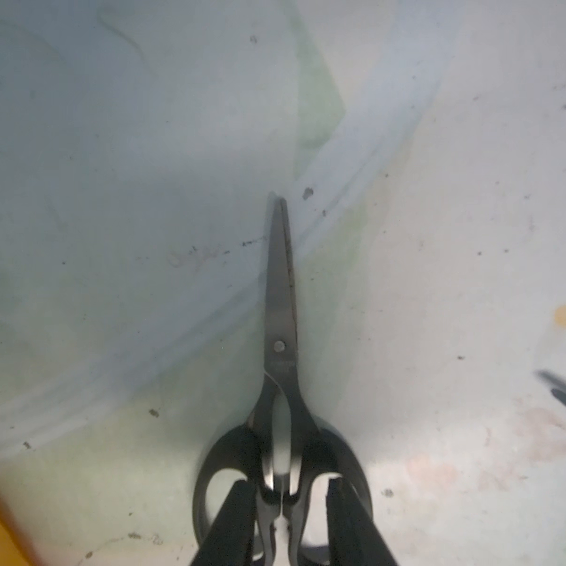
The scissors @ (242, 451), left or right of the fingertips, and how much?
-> Left 0.6 inches.
